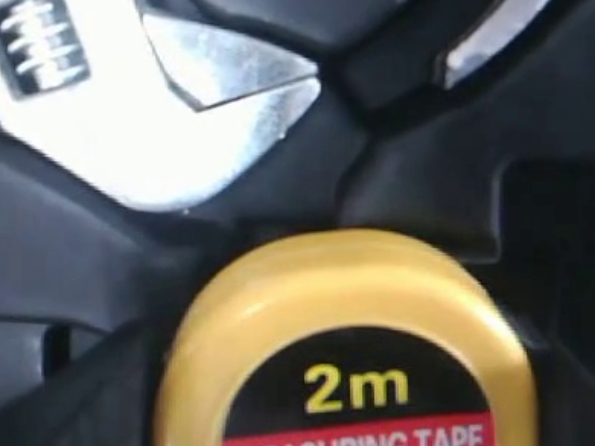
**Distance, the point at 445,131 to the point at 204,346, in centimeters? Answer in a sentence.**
The real-world distance between the point at 445,131 and the point at 204,346 is approximately 5.3 centimeters.

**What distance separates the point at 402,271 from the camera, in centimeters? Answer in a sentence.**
The point at 402,271 has a depth from the camera of 10.2 centimeters.

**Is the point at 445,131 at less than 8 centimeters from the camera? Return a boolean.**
False

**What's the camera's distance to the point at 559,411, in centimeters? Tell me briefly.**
The point at 559,411 sits 9.9 centimeters from the camera.

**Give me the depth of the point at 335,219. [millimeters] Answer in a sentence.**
In this image, the depth of the point at 335,219 is roughly 134 millimeters.

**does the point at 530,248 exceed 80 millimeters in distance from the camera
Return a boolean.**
True

